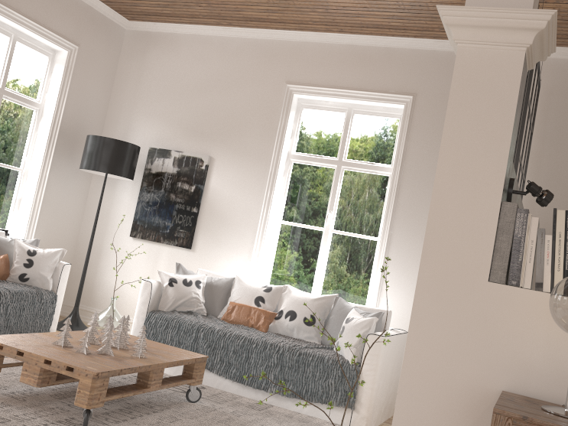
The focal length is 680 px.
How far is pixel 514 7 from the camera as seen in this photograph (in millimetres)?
2330

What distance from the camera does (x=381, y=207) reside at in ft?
19.9

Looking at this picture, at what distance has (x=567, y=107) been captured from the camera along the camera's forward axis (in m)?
5.40

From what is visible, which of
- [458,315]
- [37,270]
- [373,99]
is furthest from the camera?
[373,99]

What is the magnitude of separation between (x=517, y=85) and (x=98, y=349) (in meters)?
2.69

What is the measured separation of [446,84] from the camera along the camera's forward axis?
18.9 feet

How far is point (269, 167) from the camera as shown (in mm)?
6246

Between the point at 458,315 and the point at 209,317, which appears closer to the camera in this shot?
the point at 458,315

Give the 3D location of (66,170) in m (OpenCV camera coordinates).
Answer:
(-2.12, -0.41, 6.58)

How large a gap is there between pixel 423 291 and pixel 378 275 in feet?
11.4

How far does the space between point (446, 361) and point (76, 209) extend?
5.28 m

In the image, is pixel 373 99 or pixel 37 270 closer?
pixel 37 270

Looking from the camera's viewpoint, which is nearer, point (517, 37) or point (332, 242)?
point (517, 37)

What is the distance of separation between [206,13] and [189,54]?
591 mm

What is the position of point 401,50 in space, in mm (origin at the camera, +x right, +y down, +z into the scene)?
(1042, -1442, 5947)

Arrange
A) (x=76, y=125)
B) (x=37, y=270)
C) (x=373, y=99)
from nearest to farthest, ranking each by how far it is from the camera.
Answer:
1. (x=37, y=270)
2. (x=373, y=99)
3. (x=76, y=125)

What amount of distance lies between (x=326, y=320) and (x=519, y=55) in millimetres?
3332

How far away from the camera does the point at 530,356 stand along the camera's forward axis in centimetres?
218

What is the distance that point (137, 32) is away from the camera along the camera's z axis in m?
6.99

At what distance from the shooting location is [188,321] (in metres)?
5.09

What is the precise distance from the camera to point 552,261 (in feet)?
7.22

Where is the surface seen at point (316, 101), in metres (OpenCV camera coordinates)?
(0.30, -1.06, 6.38)

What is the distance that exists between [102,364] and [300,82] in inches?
140
